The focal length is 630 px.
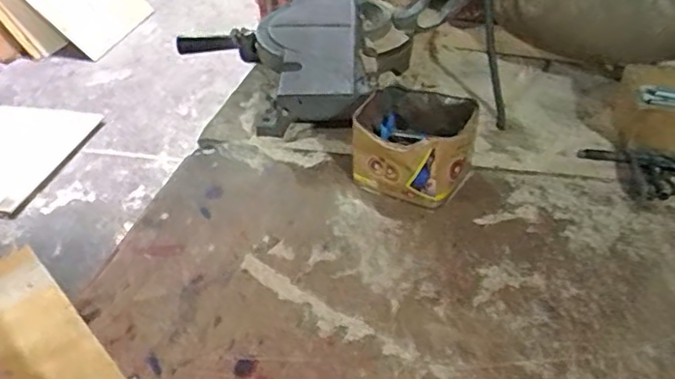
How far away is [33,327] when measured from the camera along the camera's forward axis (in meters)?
0.546

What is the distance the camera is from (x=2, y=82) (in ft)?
7.937

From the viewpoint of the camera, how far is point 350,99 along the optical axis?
0.754 meters

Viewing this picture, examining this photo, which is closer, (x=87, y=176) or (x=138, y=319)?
(x=138, y=319)

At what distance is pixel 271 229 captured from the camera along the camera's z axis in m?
0.651

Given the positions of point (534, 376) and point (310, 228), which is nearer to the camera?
point (534, 376)

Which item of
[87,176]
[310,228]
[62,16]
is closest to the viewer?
[310,228]

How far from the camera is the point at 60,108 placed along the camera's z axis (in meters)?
2.304

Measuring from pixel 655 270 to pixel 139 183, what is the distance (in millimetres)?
1615

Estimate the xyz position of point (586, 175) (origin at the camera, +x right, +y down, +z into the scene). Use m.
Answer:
(0.270, -0.015, 0.684)

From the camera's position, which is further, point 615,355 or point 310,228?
point 310,228

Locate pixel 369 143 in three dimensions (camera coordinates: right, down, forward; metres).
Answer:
(0.033, -0.047, 0.650)

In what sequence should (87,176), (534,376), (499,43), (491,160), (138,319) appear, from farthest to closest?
1. (87,176)
2. (499,43)
3. (491,160)
4. (138,319)
5. (534,376)

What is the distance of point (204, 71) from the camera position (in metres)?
2.273

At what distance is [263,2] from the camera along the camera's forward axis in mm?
2499

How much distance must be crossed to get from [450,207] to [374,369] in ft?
0.699

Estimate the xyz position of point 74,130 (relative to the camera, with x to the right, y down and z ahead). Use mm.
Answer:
(-938, -212, 2250)

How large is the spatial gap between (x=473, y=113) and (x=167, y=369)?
1.297 feet

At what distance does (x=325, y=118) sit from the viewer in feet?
2.559

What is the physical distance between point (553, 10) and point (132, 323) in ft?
1.920

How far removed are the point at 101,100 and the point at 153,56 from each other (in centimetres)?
28.0

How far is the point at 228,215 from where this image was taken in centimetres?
67.4

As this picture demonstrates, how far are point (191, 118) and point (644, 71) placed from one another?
1.627 meters
